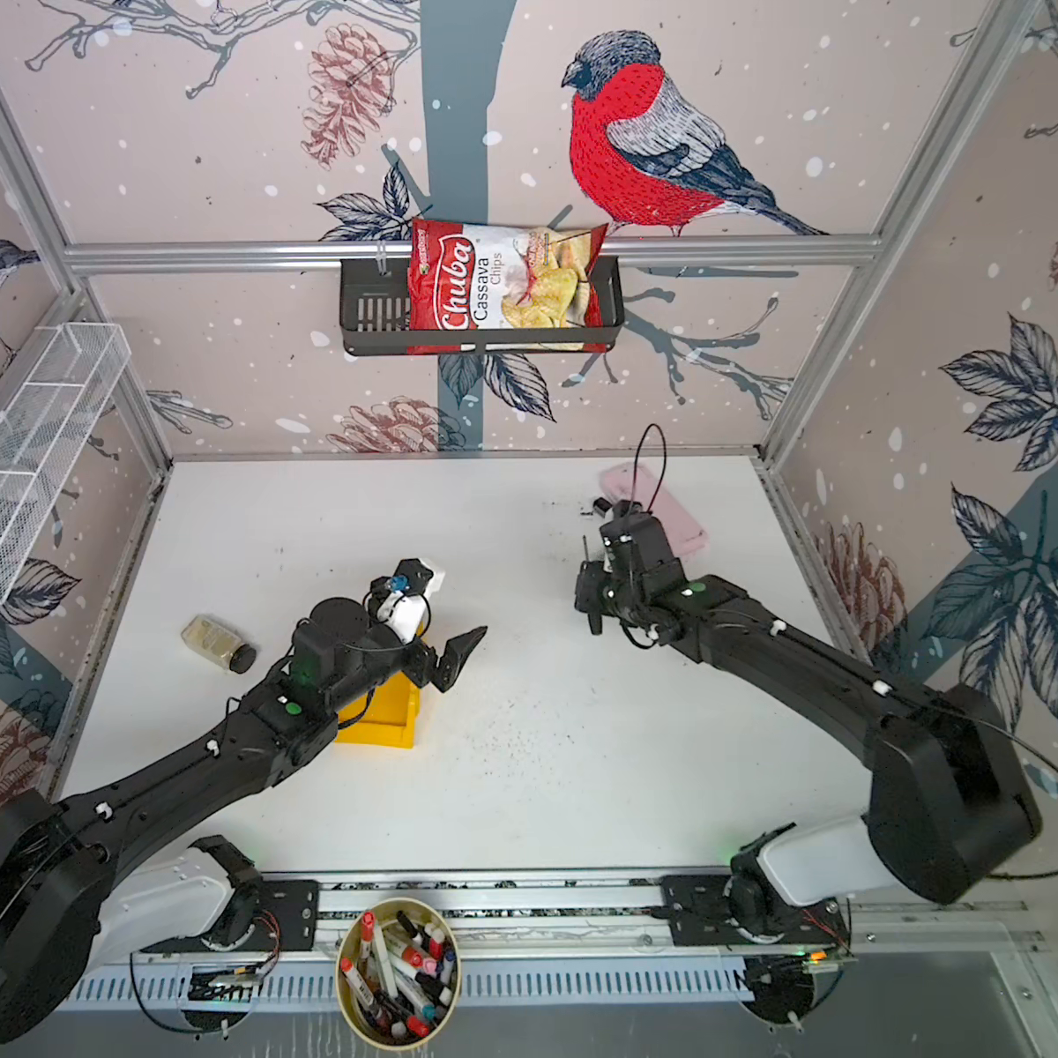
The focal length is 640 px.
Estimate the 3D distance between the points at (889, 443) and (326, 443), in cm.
93.4
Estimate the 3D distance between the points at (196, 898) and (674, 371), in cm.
104.7
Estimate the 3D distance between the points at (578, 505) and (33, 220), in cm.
94.2
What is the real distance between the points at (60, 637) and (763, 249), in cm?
120.3
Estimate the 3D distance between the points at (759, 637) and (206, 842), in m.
0.581
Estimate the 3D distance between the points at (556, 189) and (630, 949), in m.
0.973
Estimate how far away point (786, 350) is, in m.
1.095
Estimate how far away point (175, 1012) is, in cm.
69.4
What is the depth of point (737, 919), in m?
0.722
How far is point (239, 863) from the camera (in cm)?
66.6
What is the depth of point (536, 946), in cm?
73.3
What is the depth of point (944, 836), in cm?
42.7
